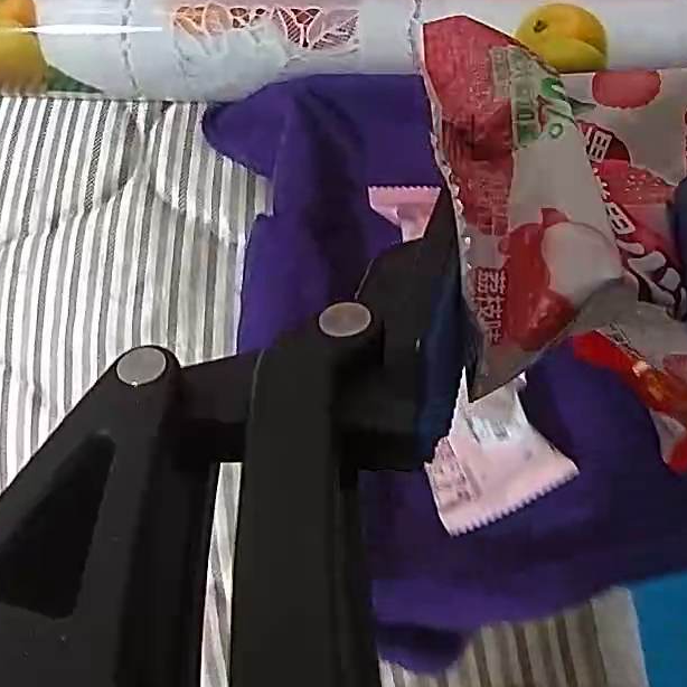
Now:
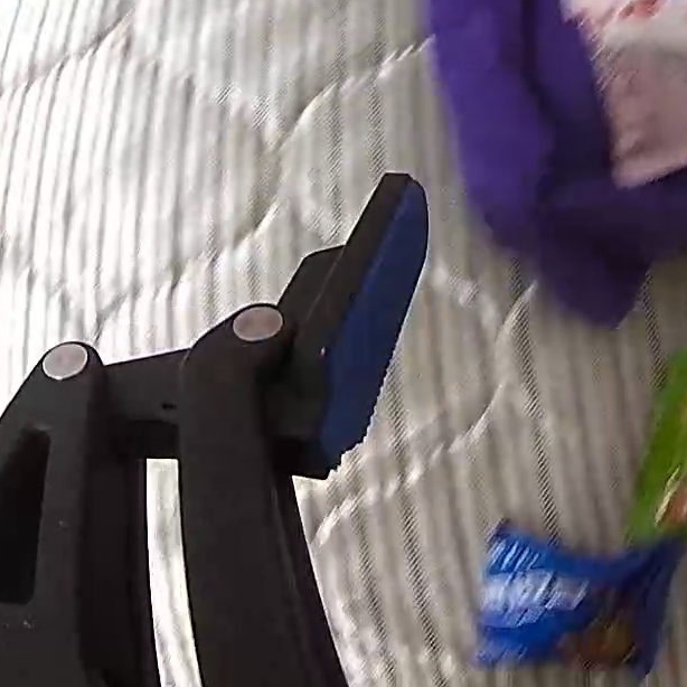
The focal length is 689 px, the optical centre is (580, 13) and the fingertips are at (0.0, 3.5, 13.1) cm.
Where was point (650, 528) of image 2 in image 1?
out of view
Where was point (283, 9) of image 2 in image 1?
[116, 326]
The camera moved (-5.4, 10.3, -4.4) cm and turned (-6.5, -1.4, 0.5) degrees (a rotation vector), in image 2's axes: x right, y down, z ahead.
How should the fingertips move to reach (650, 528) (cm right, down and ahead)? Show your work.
Match in image 1: out of view, so can't triangulate
Depth: about 18.2 cm
Right of the camera: about 2.3 cm
Down from the camera: about 17.2 cm
Offset = (right, down, depth) - fingertips = (2.3, 17.2, 18.2) - (0.0, 3.5, 13.1) = (2.3, 13.7, 5.1) cm
Would closing now pinch that exact spot? no
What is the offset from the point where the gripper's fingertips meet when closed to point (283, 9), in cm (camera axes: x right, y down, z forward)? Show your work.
Match in image 1: (116, 326)
Lens distortion: too large to triangulate
Depth: about 26.7 cm
Right of the camera: about -12.3 cm
Down from the camera: about -0.2 cm
Offset = (right, down, depth) - fingertips = (-12.3, -0.2, 26.7) - (0.0, 3.5, 13.1) = (-12.3, -3.7, 13.6) cm
Would closing now pinch that exact spot? no
